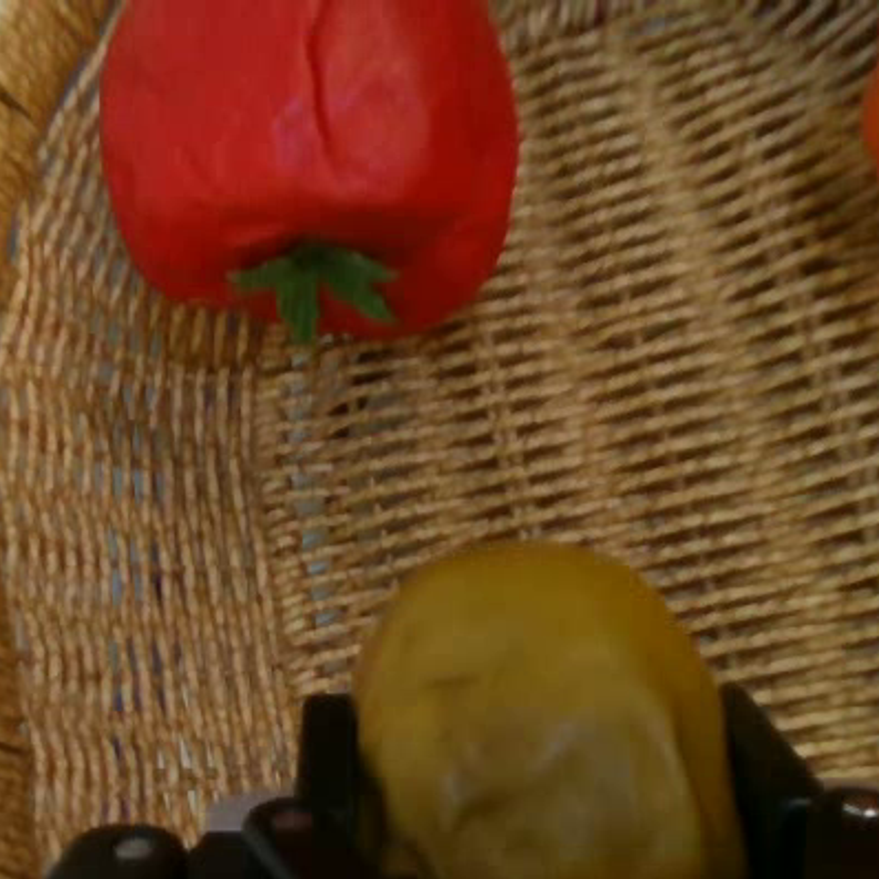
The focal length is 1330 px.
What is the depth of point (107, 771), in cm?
24.7
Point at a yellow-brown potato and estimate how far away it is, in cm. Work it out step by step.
Location: (544, 745)
Edge pixels: (373, 779), (724, 744)
Span in the image = sqrt((724 - 373)^2 + (779 - 744)^2) = 353 px
Real span ≈ 4.3 cm
Distance = focal length * real span / span in the image = 1330 * 4.3 / 353 = 16.2 cm
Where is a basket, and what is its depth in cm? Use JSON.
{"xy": [160, 509], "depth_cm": 27.5}
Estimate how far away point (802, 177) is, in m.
0.26
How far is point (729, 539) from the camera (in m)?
0.24
